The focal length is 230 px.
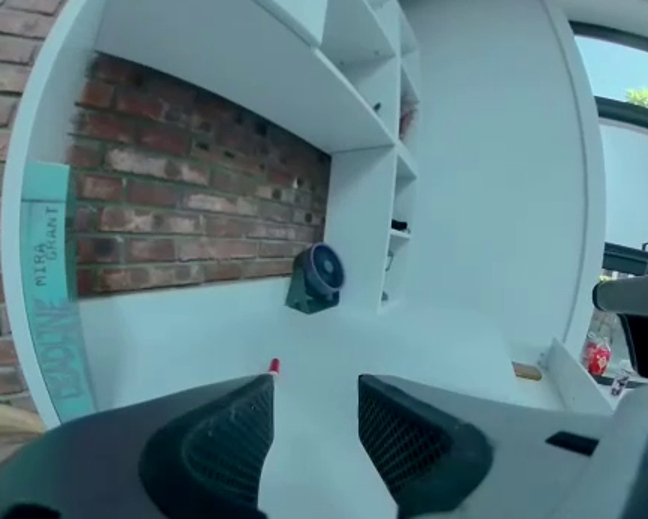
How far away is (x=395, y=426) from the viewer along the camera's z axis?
0.07 meters

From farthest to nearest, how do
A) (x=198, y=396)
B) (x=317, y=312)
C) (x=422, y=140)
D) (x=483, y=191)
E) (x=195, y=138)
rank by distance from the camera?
(x=422, y=140) > (x=483, y=191) > (x=317, y=312) > (x=195, y=138) > (x=198, y=396)

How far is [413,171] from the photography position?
30.41 inches

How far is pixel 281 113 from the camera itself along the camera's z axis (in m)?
0.48

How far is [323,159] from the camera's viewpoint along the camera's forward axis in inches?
33.12

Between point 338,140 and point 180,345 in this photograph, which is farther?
point 338,140

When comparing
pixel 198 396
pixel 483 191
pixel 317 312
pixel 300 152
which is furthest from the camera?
pixel 483 191

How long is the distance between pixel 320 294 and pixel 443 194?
700 mm

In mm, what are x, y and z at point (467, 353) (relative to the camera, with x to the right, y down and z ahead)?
(323, 208, 441)

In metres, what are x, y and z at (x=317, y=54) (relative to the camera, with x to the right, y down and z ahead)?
(-0.007, -0.327, 0.290)

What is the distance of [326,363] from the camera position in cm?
36.5

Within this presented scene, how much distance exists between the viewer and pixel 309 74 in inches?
13.39

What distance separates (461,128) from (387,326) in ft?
2.97

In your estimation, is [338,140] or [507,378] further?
[338,140]

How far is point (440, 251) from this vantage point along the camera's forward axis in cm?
91.1

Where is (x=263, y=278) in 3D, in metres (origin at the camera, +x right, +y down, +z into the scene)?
(-0.187, 0.058, 0.679)

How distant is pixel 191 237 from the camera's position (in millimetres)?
471

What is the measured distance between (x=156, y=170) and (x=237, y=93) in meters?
0.23

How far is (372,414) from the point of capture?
79mm

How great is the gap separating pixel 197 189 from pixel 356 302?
1.768 feet

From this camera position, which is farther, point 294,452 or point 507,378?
point 507,378

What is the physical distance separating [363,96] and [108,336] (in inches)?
34.86

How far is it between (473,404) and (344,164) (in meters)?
0.74
